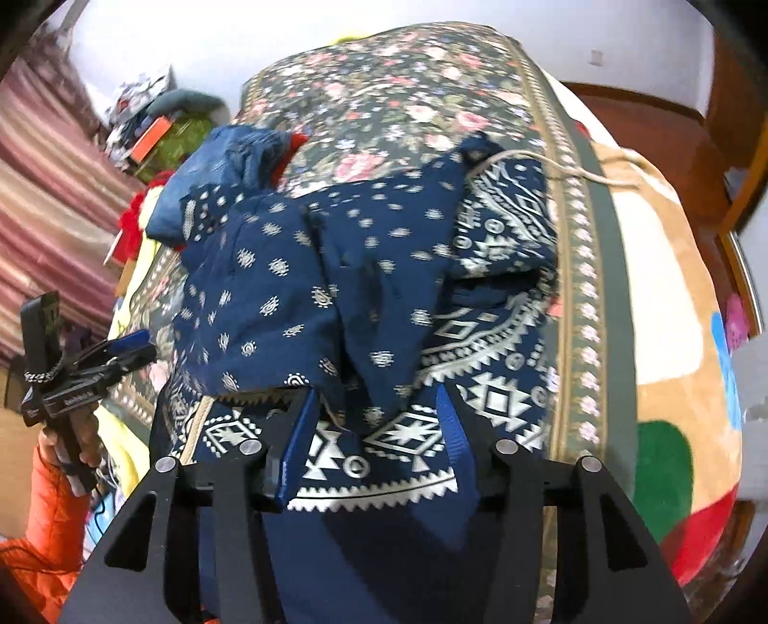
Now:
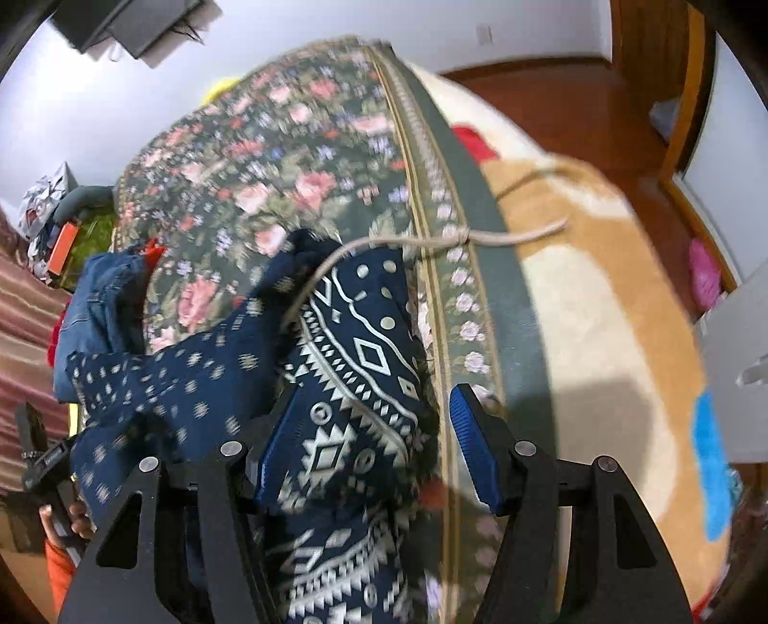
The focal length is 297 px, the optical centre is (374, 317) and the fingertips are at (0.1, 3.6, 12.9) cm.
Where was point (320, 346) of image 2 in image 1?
[492, 195]
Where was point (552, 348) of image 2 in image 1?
[627, 238]
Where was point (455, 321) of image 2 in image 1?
[572, 212]
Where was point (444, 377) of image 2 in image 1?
[564, 237]
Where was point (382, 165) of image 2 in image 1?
[522, 124]
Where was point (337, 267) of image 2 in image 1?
[502, 161]
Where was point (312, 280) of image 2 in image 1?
[485, 162]
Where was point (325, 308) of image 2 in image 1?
[492, 180]
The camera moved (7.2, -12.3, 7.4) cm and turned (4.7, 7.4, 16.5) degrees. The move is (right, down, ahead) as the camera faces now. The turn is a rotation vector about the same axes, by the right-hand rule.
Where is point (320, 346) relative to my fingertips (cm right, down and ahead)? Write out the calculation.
Match in image 1: (492, 195)
Lens distortion: too large to triangulate
Depth ≈ 17.2 cm
Right of the camera = (x − centre x) × depth / focal length = (320 − 374) × 17.2 / 297 = -3.1 cm
Down from the camera = (y − centre y) × depth / focal length = (346 − 317) × 17.2 / 297 = 1.7 cm
Offset = (right, down, depth) − fingertips = (-3.1, 1.7, 17.2) − (0.1, 3.6, 12.9) = (-3.2, -1.9, 4.3) cm
Would closing now pinch that exact spot? no
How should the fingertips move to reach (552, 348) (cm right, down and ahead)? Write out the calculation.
Match in image 1: (627, 238)
Lens distortion: too large to triangulate
Depth ≈ 13.6 cm
Right of the camera ≈ 9.4 cm
Down from the camera ≈ 1.7 cm
Offset = (right, down, depth) − fingertips = (9.4, 1.7, 13.6) − (0.1, 3.6, 12.9) = (9.3, -1.9, 0.7) cm
Would closing now pinch that exact spot? no
